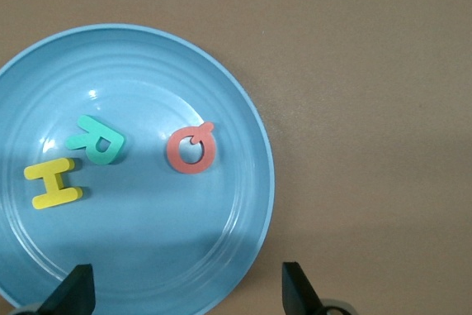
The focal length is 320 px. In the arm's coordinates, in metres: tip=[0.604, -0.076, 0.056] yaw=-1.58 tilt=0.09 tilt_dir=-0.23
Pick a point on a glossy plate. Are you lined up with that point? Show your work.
Glossy plate: at (216, 274)
Going straight down, the gripper lands at: (191, 236)
Error right in the picture ≈ 0.016 m
Error up in the picture ≈ -0.022 m
Picture right, in the arm's axes = (cos(yaw), sin(yaw)) = (cos(-1.58), sin(-1.58)) = (-0.009, -1.000)
Picture up, in the arm's axes = (-sin(yaw), cos(yaw)) = (1.000, -0.009)
Move = error right × picture right + error up × picture up = 0.016 × (-0.009, -1.000) + (-0.022) × (1.000, -0.009) = (-0.022, -0.016) m
New position = tip + move = (0.604, -0.076) + (-0.022, -0.016) = (0.582, -0.092) m
Length of the move = √((-0.022)² + (-0.016)²) = 0.027 m
Lined up (within 0.02 m)? 0.027 ≥ 0.02, so no
